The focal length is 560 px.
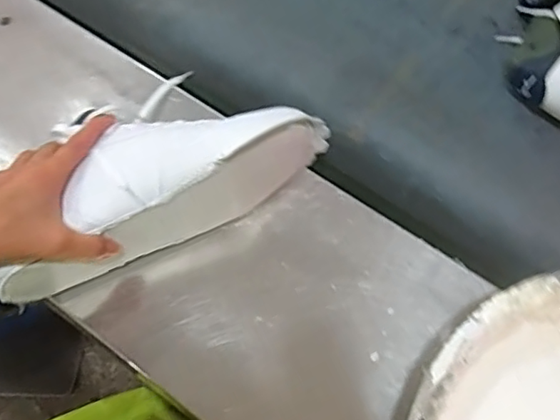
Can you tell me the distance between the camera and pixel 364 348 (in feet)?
1.612

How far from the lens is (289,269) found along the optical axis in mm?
526

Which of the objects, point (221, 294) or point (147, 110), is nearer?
point (221, 294)

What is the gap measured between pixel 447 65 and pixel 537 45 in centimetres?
10.2

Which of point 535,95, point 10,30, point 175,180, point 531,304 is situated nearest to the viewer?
point 531,304

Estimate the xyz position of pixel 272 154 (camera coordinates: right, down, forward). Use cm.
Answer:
(-0.7, -5.1, 51.3)

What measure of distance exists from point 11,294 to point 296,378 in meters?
0.242

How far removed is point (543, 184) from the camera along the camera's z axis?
58.7cm

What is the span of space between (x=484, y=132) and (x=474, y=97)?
0.152 feet

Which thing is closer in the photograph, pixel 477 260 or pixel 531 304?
pixel 531 304

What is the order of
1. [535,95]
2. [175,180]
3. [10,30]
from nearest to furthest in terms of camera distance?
[175,180] < [535,95] < [10,30]

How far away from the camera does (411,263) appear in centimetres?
51.4

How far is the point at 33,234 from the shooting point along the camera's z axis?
426mm

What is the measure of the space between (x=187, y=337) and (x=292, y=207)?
0.496 ft

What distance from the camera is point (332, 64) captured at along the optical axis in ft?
2.121

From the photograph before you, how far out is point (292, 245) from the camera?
0.536 metres

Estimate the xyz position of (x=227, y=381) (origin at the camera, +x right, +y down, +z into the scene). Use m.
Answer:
(-0.044, 0.145, 0.497)

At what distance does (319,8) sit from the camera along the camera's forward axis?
0.690 meters

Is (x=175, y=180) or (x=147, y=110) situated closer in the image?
(x=175, y=180)

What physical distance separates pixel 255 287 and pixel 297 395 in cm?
10.0

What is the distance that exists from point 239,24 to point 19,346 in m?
0.958

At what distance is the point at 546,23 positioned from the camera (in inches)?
23.83

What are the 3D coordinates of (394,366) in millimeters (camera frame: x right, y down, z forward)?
(98, 133, 484)
